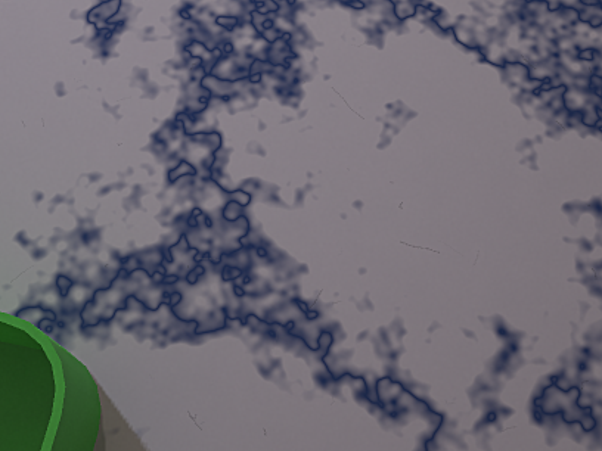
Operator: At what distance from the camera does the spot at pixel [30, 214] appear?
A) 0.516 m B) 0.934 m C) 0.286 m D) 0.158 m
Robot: C)
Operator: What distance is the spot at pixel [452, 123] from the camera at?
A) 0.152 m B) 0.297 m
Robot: B)
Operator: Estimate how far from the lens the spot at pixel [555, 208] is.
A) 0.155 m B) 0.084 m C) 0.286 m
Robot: C)
